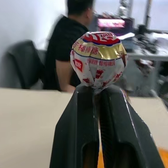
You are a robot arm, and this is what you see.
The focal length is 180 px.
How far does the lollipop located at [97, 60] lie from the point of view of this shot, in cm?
7.8cm
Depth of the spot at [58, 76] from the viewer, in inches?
36.0in
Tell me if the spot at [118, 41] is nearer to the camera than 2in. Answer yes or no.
No
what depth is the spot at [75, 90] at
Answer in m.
0.081m
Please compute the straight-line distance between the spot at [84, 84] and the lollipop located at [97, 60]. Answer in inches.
0.5in
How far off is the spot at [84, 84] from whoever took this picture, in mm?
84mm
